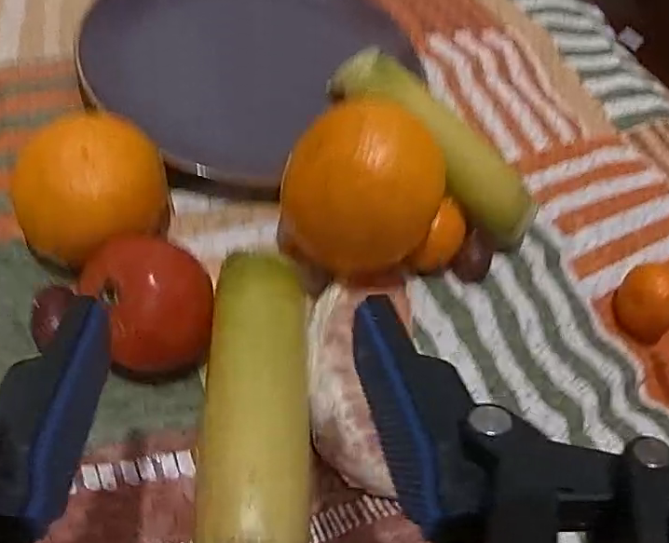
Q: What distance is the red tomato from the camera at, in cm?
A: 17.9 centimetres
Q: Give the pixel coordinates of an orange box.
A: I can't see the orange box here.
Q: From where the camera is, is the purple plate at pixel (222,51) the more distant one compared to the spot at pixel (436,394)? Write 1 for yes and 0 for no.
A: 1
